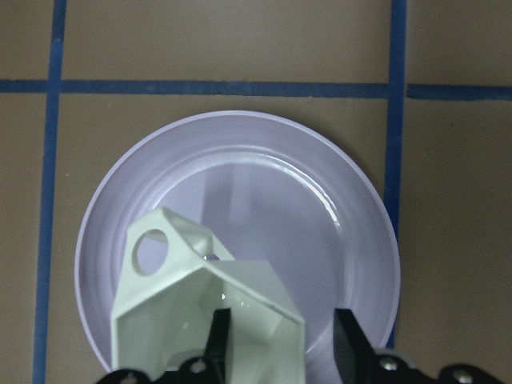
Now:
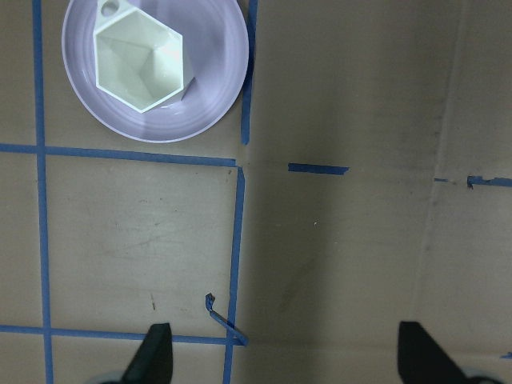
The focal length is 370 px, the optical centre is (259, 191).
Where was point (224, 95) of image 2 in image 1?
hidden
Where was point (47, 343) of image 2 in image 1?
out of view
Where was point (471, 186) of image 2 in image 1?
out of view
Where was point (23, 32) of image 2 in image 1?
[25, 237]
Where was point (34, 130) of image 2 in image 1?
out of view
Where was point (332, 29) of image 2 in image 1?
out of view
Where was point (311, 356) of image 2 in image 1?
out of view
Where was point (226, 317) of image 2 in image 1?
out of view
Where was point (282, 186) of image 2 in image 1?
out of view
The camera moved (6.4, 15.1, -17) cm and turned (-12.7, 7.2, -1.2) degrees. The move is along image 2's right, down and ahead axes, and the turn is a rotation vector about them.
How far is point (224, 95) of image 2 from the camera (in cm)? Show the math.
Match in image 1: hidden, so can't triangulate
Estimated depth ≈ 41.8 cm
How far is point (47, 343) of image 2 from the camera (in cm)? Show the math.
Match in image 1: out of view, so can't triangulate
Estimated depth ≈ 48.9 cm
